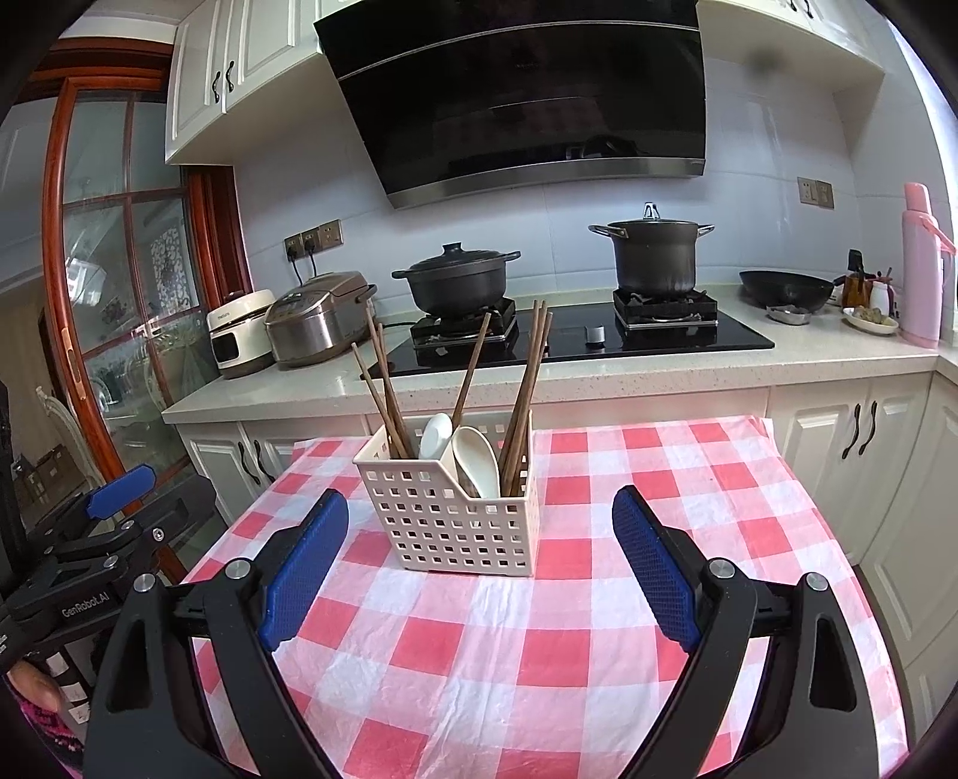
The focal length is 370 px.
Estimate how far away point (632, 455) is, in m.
0.492
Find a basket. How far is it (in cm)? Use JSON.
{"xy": [437, 528], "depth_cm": 32.6}
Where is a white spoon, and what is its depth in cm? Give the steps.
Location: (473, 453)
Edge pixels: (462, 470), (494, 454)
Apparent size = sqrt((494 - 462)^2 + (470 - 454)^2) = 36 px
Real size: about 3.3 cm
Distance = focal length * real size / apparent size = 370 * 3.3 / 36 = 33.9 cm
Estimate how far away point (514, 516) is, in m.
0.300
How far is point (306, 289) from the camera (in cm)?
89.0
